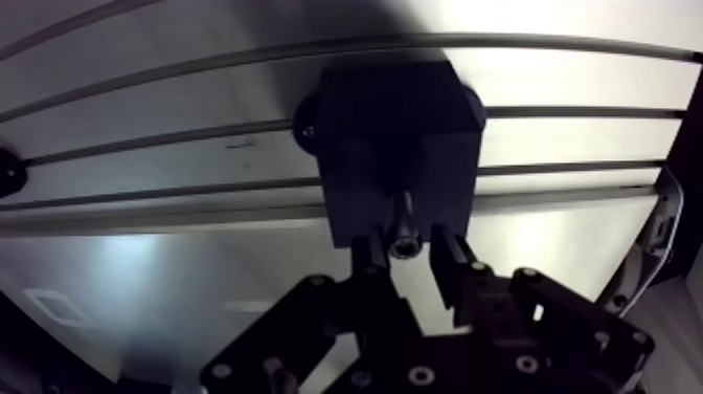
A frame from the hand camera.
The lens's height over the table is 21.2 cm.
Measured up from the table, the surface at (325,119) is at 5.3 cm.
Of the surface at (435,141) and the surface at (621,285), the surface at (621,285) is lower.
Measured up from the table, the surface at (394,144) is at 6.8 cm.
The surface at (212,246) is 0.0 cm above the table.
